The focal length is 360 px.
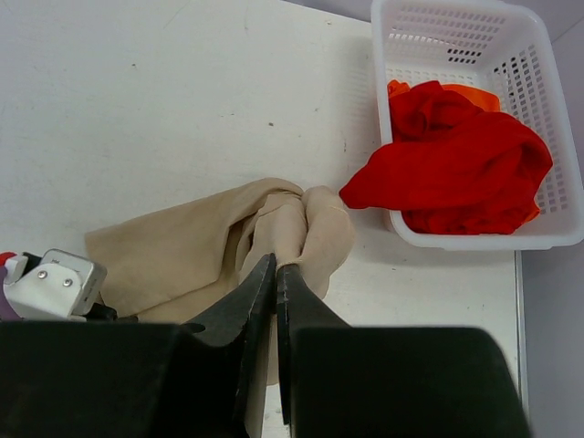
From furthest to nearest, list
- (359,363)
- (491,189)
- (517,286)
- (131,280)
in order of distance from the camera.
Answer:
1. (517,286)
2. (131,280)
3. (491,189)
4. (359,363)

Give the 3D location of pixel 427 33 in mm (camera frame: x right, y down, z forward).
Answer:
(201, -284, 526)

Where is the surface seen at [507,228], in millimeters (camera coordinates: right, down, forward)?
(262, 5, 431)

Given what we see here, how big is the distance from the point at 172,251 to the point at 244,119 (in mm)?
208

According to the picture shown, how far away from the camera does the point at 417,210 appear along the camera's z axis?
0.417 metres

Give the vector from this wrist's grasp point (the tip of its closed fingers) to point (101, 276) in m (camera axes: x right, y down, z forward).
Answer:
(-0.148, 0.025, 0.139)

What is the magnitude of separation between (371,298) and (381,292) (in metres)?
0.017

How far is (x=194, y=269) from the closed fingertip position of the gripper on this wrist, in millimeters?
309

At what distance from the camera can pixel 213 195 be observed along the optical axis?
0.474 meters

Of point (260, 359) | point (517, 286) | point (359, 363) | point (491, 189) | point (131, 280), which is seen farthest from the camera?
point (517, 286)

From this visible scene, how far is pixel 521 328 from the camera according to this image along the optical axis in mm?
518

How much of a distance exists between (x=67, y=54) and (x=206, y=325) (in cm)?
55.9

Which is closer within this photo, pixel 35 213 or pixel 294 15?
pixel 35 213

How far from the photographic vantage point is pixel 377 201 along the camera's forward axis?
1.327 feet

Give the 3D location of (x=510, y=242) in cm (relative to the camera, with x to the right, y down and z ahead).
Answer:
(25.7, 2.1, 41.8)

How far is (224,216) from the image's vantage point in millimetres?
453

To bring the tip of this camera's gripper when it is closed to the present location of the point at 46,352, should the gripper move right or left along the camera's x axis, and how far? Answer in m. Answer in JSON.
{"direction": "left", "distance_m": 0.017}

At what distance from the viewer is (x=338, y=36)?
0.565 meters

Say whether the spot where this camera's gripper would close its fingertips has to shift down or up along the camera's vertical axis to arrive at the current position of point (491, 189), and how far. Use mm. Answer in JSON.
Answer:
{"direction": "up", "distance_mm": 55}

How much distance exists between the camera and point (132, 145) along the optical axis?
47.2 centimetres

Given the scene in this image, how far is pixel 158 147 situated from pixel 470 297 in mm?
479

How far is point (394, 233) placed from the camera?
50.6 centimetres

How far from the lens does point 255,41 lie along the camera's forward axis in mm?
537

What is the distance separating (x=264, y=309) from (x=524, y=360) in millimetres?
563

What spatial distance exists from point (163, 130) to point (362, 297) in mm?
350

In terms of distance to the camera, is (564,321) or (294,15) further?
(294,15)

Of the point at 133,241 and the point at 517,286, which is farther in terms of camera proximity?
the point at 517,286
